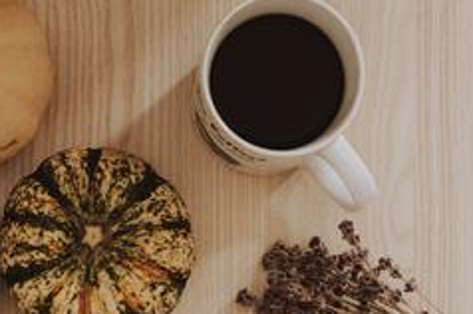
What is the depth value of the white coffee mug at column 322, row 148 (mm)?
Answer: The depth is 759 mm.
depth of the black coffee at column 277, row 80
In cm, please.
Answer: The depth is 78 cm.
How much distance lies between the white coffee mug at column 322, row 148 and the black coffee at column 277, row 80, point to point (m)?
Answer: Straight line: 0.05 m.
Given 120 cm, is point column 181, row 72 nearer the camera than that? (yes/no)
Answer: yes
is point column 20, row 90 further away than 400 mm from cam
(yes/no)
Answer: yes
